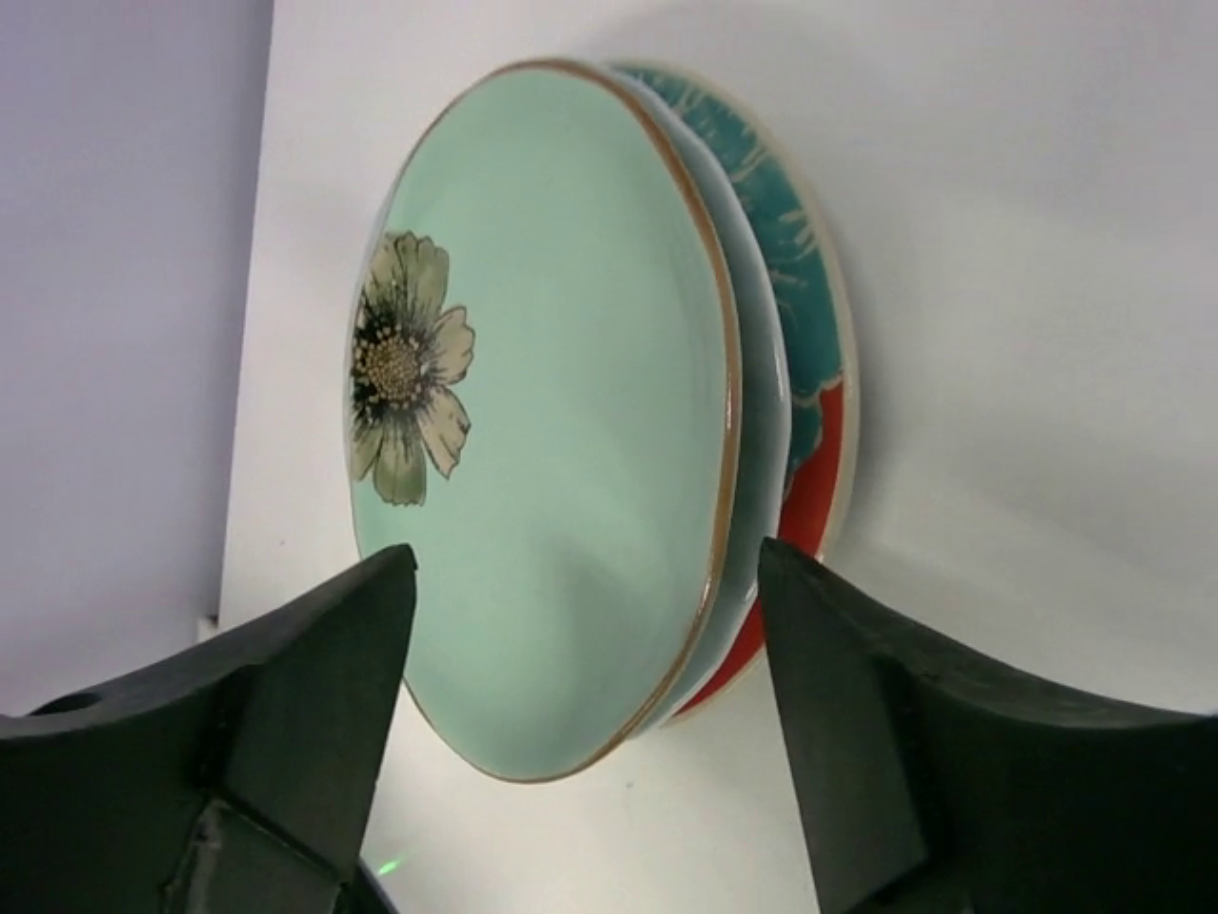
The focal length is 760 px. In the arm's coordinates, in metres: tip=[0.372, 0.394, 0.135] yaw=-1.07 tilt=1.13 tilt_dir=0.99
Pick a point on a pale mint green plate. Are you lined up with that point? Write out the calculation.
Pale mint green plate: at (552, 400)
Spot straight below the gripper: (670, 552)
Gap right in the picture ≈ -0.044 m
Gap up in the picture ≈ 0.038 m
Picture right, in the arm's axes = (cos(yaw), sin(yaw)) = (cos(-1.07), sin(-1.07)) = (0.480, -0.877)
Picture up, in the arm's axes = (-sin(yaw), cos(yaw)) = (0.877, 0.480)
Move = gap right · picture right + gap up · picture up = -0.044 · (0.480, -0.877) + 0.038 · (0.877, 0.480) = (0.012, 0.057) m
Goal = tip + move = (0.372, 0.394) + (0.012, 0.057) = (0.384, 0.451) m
Length of the move = √(0.012² + 0.057²) = 0.058 m
Lined up (within 0.02 m)? 0.058 ≥ 0.02, so no
